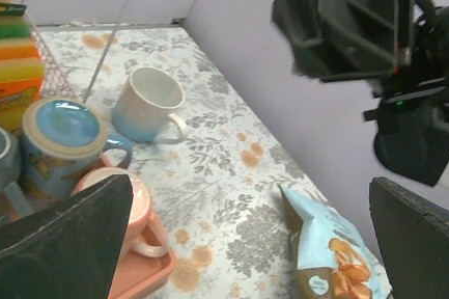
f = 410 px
Operator: Where does the pink mug at 142,216 sit laterally compared with the fingertips?
A: left 4.6 inches B: right 4.6 inches
Robot: A: left 4.6 inches
Operator: Work out how far left or right the handle at 117,142 is from the claw.
A: left 6.1 inches B: right 6.1 inches
Robot: A: left 6.1 inches
Operator: Forward distance along the gripper's pointing direction, fingertips to the pink mug at 142,216?
A: 5.0 inches B: 14.0 inches C: 3.0 inches D: 8.4 inches
Robot: A: 5.0 inches
Operator: Tell me how much farther the gripper must advance to line up with the handle at 117,142.
A: 8.3 inches B: 83.1 inches C: 17.8 inches D: 38.5 inches
Robot: A: 8.3 inches
